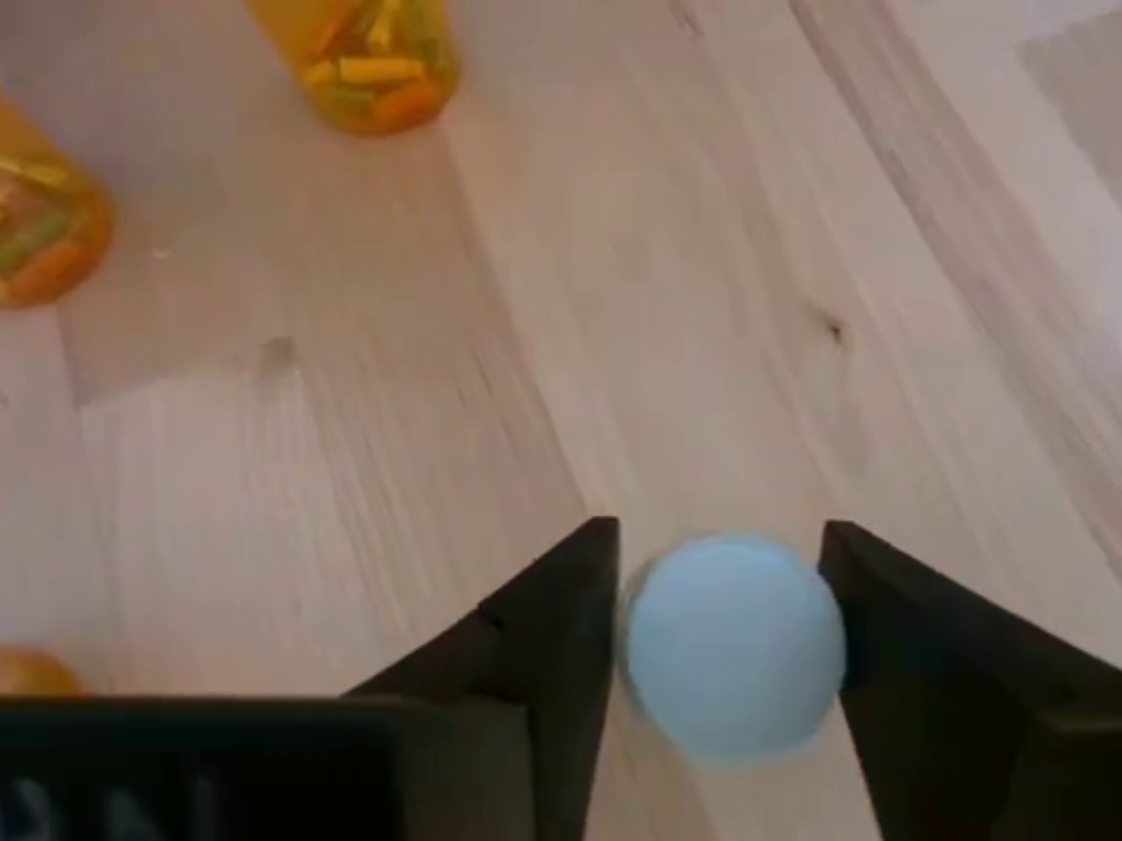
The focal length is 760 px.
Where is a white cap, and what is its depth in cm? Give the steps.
Pixel: (735, 643)
Opposite edges: (707, 536), (762, 758)
Apparent size = √((762 - 707)² + (758 - 536)²) = 229 px
Actual size ≈ 2.6 cm
Depth = focal length × actual size / apparent size = 760 × 2.6 / 229 = 8.6 cm
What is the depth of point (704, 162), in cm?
18.2
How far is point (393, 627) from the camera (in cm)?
14.9
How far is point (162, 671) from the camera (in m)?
0.148
